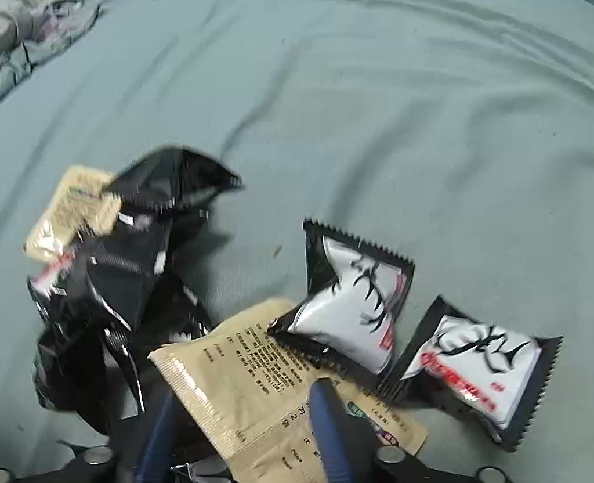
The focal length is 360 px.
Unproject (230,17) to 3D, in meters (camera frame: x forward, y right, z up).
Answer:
(0.323, -0.058, 0.240)

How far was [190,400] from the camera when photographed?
101mm

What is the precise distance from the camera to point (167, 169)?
16.5 cm

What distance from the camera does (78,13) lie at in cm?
46.9

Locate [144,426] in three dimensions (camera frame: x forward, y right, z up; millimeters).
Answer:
(78, -39, -48)

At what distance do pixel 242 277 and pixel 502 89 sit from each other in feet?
0.764

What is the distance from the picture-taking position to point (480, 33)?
10.45 inches

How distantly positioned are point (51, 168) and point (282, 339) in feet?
0.789

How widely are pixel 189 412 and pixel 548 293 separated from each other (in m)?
0.170

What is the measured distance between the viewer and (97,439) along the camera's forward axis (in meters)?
0.132

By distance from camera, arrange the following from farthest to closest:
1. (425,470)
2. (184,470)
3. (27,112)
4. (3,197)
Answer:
(27,112) > (3,197) > (184,470) > (425,470)

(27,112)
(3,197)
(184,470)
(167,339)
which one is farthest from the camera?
(27,112)

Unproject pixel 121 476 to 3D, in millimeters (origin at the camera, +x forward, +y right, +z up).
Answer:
(59, -37, -51)

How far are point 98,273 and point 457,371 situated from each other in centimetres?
14.6

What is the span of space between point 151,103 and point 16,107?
0.250 metres

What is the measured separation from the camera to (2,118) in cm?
32.2

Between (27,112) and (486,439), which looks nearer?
(486,439)

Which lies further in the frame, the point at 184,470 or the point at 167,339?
the point at 167,339

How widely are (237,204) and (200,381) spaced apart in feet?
0.347

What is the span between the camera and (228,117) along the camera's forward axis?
0.228 metres

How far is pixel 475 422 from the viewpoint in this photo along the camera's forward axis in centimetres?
12.2

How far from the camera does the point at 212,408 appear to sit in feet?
0.330

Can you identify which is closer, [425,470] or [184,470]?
[425,470]
